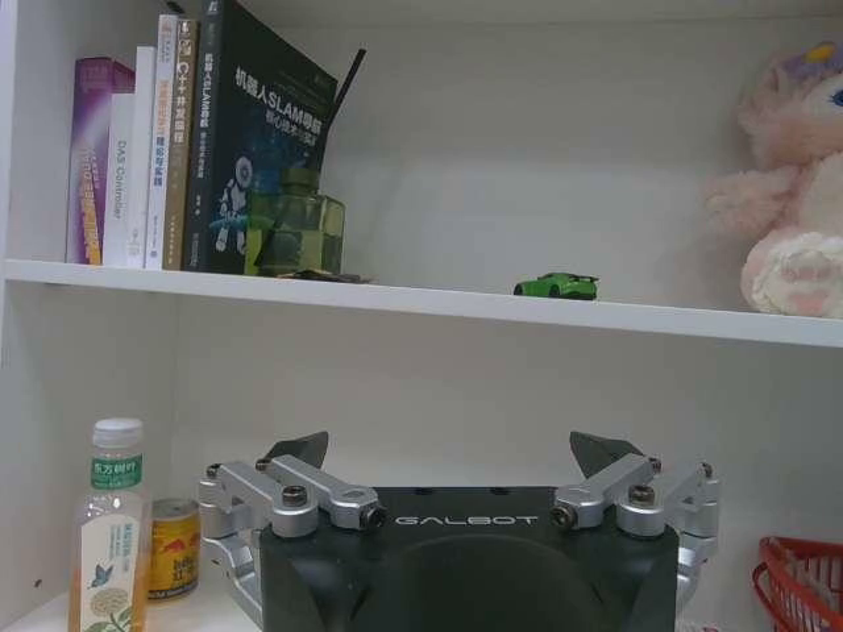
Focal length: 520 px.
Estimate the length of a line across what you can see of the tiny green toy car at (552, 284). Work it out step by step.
Actual span: about 7.1 cm
Edges: (518, 282), (597, 288)
Apparent span = sqrt((597 - 518)^2 + (288 - 282)^2) = 79 px
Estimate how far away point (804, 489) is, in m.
0.547
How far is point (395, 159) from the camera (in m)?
0.627
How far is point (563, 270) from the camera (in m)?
0.590
